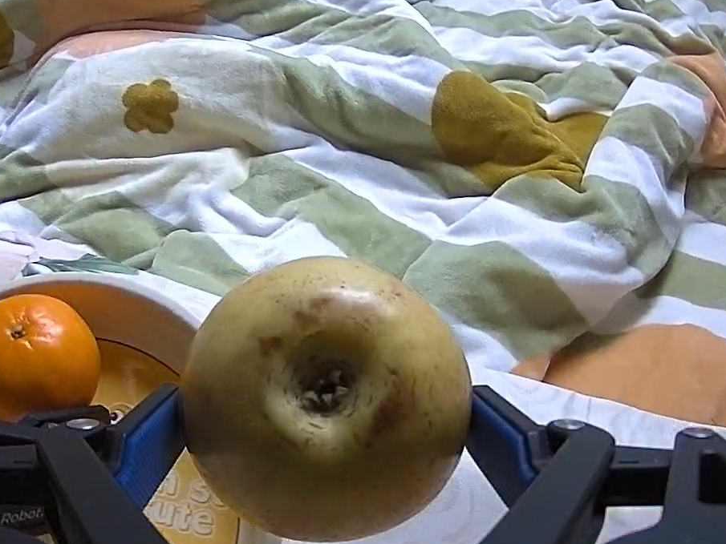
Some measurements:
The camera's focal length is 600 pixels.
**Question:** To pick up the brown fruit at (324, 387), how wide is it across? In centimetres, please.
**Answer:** 6 cm

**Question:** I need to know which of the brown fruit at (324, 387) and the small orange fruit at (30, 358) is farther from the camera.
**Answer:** the small orange fruit

